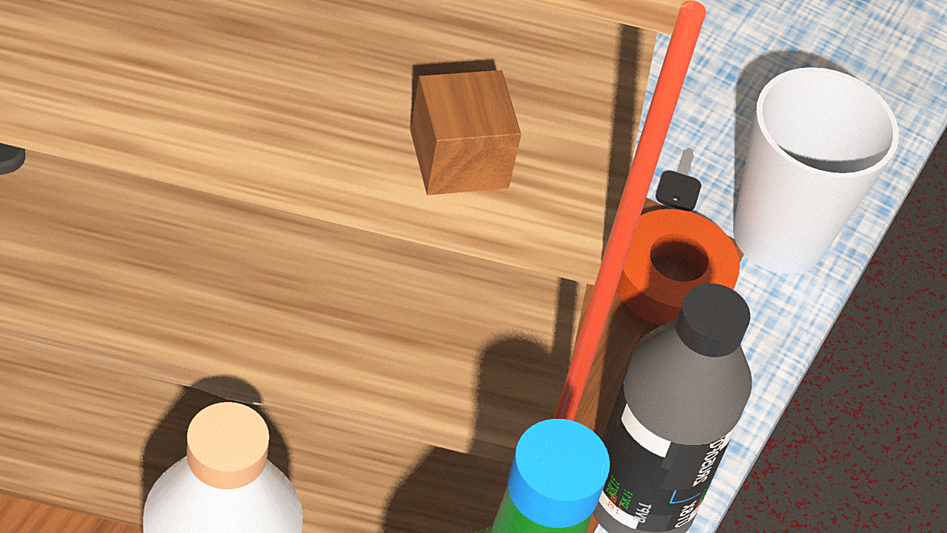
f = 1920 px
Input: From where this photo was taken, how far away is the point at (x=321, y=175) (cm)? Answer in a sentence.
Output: The distance between the lens and the point at (x=321, y=175) is 69.4 cm.
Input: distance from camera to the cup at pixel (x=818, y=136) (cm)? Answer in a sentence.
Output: The camera sees the cup at pixel (x=818, y=136) at a depth of 104.1 cm.
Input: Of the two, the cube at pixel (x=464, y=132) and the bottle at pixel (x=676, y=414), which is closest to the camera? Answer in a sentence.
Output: Of the cube at pixel (x=464, y=132) and the bottle at pixel (x=676, y=414), nearest the camera position is the cube.
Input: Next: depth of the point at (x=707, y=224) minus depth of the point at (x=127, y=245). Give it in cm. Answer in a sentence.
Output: The point at (x=707, y=224) is farther from the camera than the point at (x=127, y=245) by 21.3 cm.
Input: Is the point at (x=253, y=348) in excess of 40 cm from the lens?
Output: yes
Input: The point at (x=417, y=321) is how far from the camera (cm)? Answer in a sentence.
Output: In camera coordinates, the point at (x=417, y=321) has a depth of 82.2 cm.
